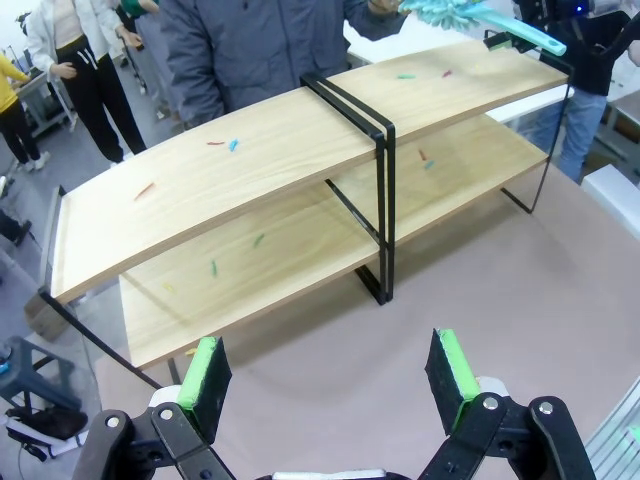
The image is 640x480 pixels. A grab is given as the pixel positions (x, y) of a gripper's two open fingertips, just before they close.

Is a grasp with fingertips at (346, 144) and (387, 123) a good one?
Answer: No

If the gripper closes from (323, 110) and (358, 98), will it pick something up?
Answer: Yes

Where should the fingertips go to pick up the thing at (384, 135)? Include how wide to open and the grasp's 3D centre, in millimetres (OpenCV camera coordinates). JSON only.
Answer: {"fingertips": [[321, 114], [371, 104]], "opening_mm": 66, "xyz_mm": [35, -172, 438]}

